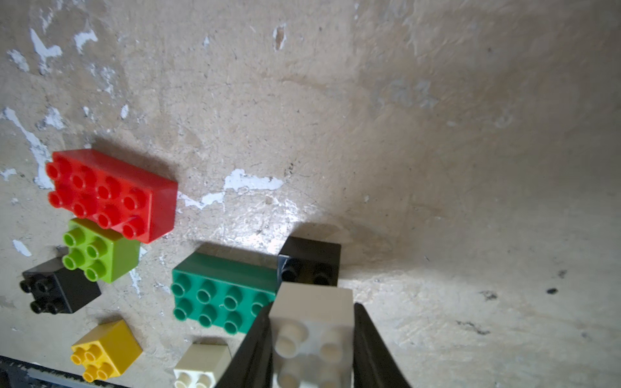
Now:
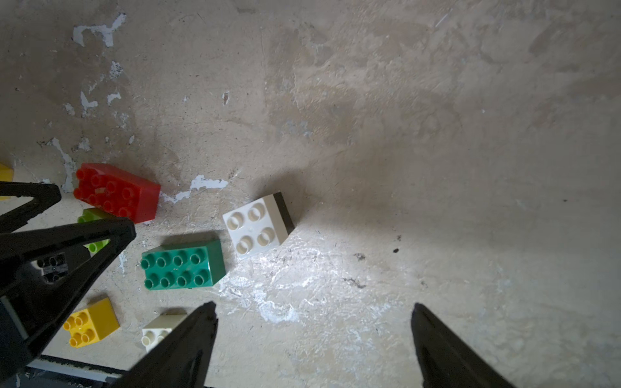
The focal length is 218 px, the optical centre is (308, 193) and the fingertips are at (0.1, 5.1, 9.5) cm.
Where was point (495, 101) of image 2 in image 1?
out of view
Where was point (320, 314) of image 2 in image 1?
[415, 360]
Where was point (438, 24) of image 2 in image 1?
out of view
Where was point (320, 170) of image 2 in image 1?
[443, 166]
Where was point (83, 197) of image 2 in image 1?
[64, 205]
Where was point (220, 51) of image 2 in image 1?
out of view
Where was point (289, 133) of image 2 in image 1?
[395, 102]
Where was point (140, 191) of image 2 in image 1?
[149, 198]
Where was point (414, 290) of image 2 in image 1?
[567, 343]
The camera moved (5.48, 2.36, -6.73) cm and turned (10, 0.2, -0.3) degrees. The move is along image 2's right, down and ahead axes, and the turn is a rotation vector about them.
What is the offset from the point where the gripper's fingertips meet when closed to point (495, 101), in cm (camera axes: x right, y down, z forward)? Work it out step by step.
Match in image 1: out of view, so can't triangulate
Depth ≈ 14.7 cm
Right of the camera ≈ 12.6 cm
Down from the camera ≈ -5.8 cm
Offset = (right, down, depth) − fingertips = (12.6, -5.8, 14.7) − (0.1, 5.1, 9.5) = (12.5, -10.9, 5.2) cm
Between the fingers? no
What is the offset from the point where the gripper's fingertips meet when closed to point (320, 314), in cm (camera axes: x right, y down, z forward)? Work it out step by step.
Match in image 1: (415, 360)
Lens distortion: small
With the camera's turn undone = (415, 360) rotated by (-10, -0.2, 0.3) degrees = (431, 431)
Parallax in y = 431 − 314 = 117 px
Pixels from centre = 431 − 193 = 238 px
Depth = (focal length × move down − pixels from centre × move ahead) ÷ parallax = (218 × 2.36 − 238 × (-6.73)) ÷ 117 = (514.48 − (-1601.74)) ÷ 117 = 2116.22 ÷ 117 = 18.1 cm
Right of the camera ≈ 1.0 cm
Down from the camera ≈ 9.4 cm
Offset = (right, down, depth) − fingertips = (1.0, 9.4, 18.1) − (0.1, 5.1, 9.5) = (0.9, 4.3, 8.6) cm
Between the fingers? no
